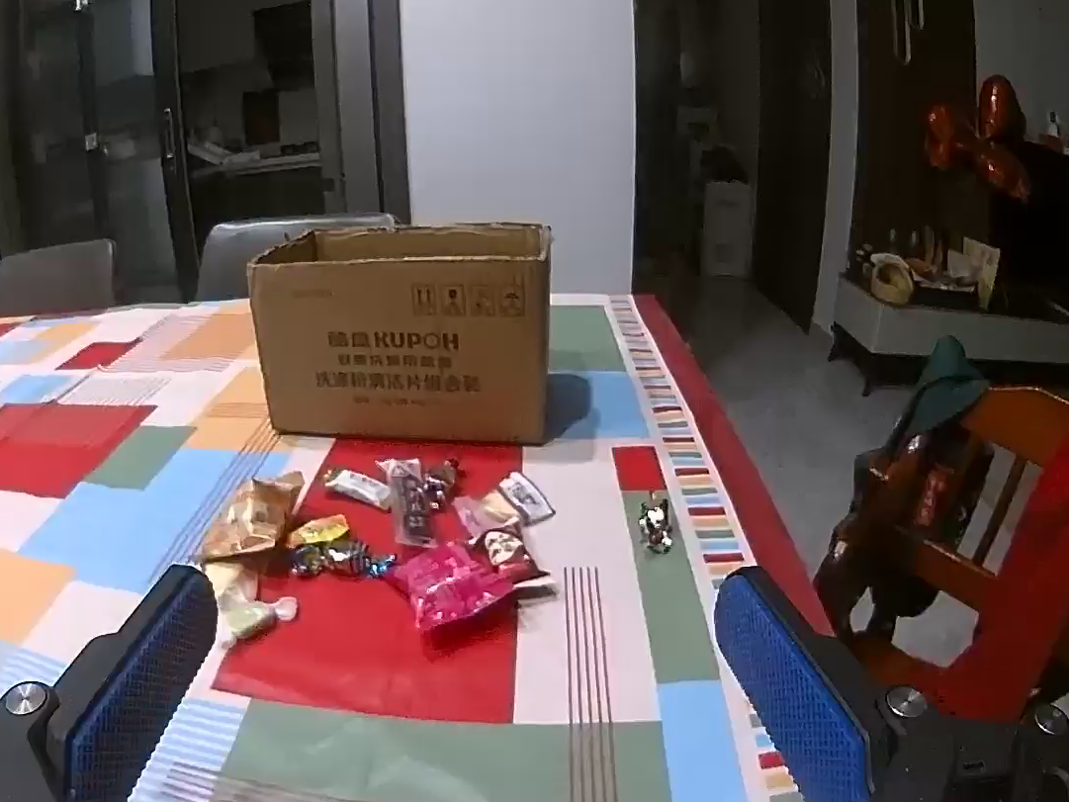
The breadth of the pink packet near x=448, y=587 is about 46 mm.
Of the two, the colourful patchwork cloth near x=558, y=797 and the pink packet near x=448, y=587, the farther is the pink packet.
